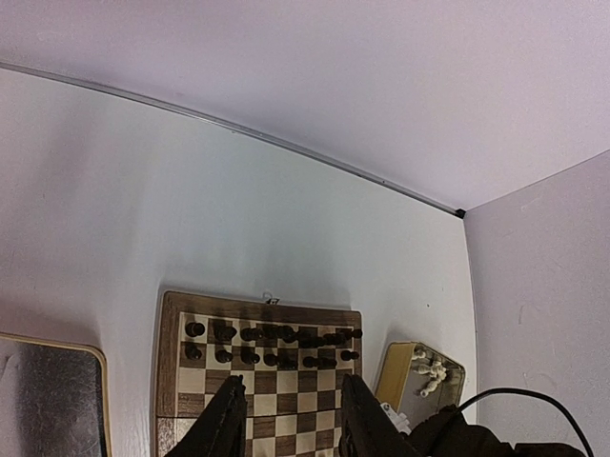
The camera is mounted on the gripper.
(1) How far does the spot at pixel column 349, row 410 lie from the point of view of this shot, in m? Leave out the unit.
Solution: 0.080
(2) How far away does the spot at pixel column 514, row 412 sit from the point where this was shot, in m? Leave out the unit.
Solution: 0.550
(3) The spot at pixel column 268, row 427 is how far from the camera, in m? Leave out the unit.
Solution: 0.344
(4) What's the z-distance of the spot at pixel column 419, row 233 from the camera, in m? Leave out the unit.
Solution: 0.661
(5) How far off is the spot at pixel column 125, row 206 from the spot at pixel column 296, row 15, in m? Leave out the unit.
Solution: 0.309
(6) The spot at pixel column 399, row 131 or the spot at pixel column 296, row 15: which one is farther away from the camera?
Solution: spot at pixel column 399, row 131
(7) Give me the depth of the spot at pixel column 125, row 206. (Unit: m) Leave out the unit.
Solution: 0.366
